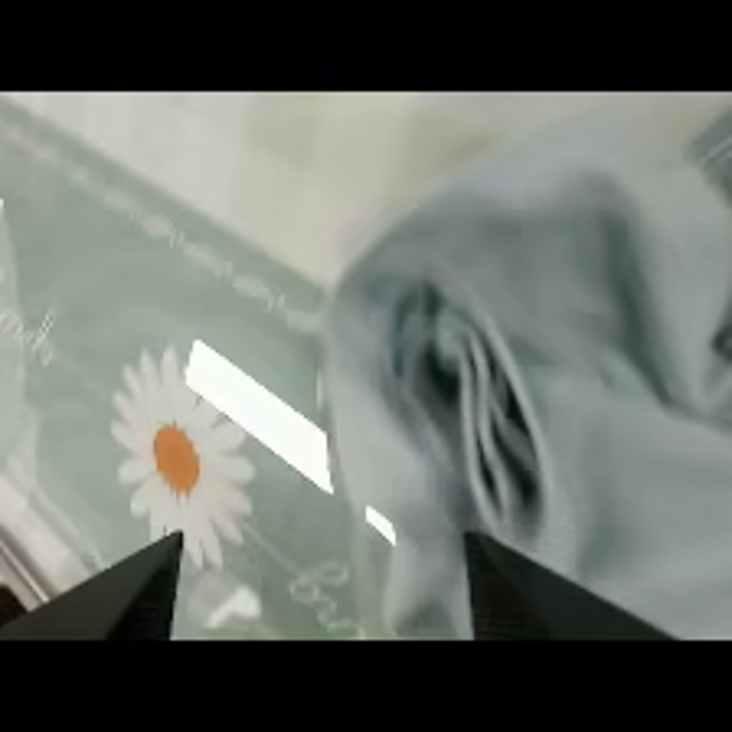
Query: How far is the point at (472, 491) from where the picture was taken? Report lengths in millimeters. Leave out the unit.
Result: 284
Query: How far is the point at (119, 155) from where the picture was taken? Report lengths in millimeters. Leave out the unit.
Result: 392
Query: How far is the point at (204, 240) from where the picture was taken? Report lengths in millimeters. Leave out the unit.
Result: 359
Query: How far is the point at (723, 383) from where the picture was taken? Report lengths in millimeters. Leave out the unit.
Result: 215
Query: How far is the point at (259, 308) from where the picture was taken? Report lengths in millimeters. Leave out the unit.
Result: 343
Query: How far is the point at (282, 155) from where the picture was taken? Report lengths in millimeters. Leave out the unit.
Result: 312
